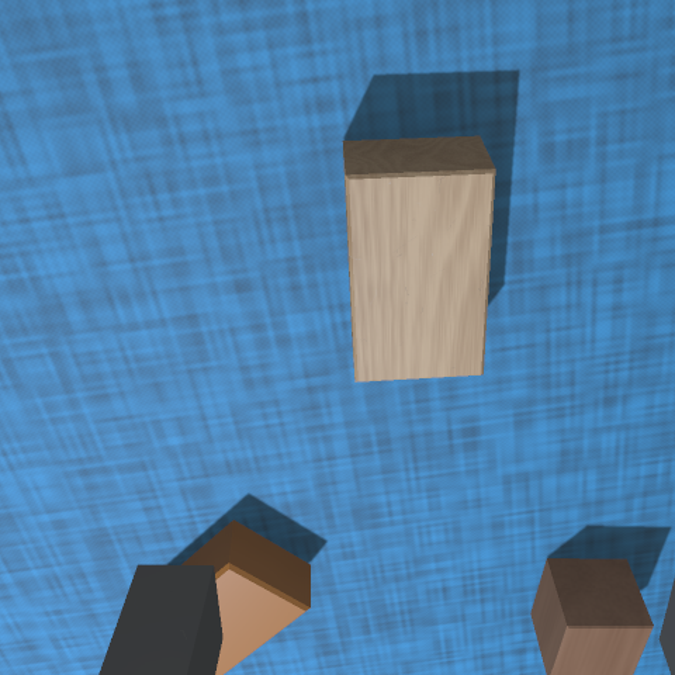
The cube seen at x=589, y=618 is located 19.8cm from the end effector's fingertips.
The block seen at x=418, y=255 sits 11.1cm from the gripper's fingertips.
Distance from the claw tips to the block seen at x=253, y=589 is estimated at 17.9cm.
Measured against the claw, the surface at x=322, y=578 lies left.
